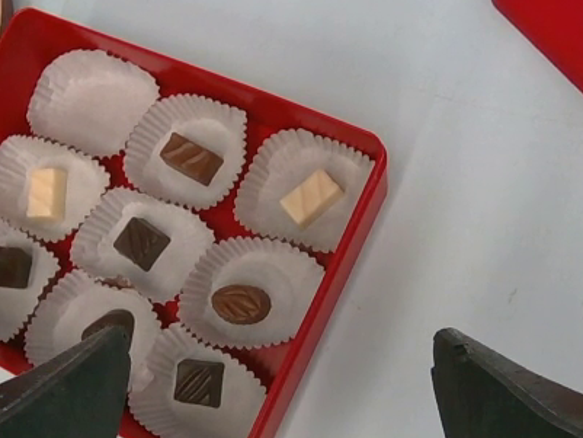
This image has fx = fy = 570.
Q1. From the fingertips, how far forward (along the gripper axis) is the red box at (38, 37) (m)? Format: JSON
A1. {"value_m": 0.263}

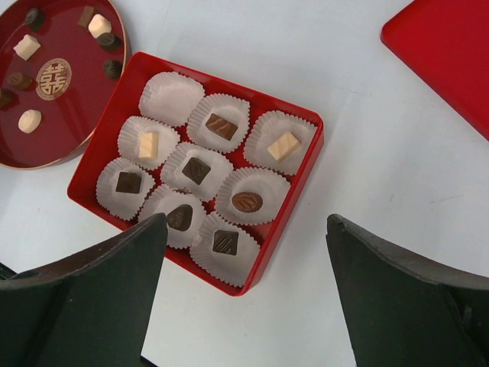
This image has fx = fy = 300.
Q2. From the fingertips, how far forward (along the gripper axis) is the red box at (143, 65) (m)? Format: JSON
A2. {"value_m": 0.270}

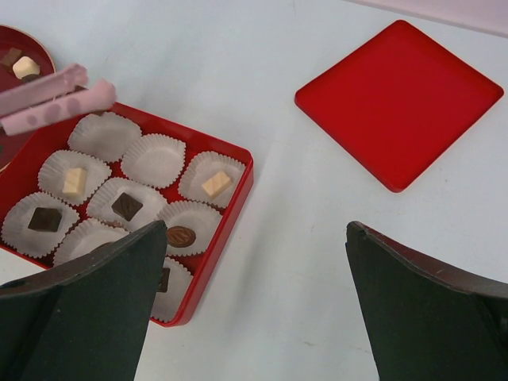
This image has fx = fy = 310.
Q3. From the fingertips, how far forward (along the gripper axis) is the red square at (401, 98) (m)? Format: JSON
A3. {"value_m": 0.303}

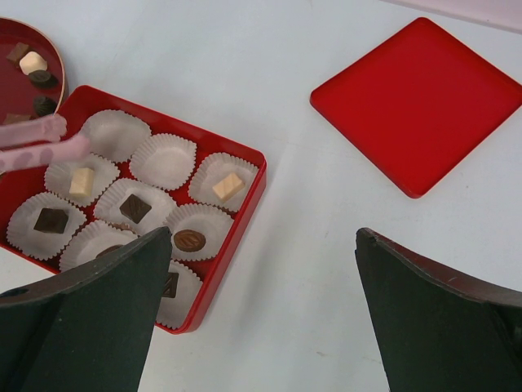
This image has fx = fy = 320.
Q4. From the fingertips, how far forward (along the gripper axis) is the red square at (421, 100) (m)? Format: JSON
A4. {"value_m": 0.299}

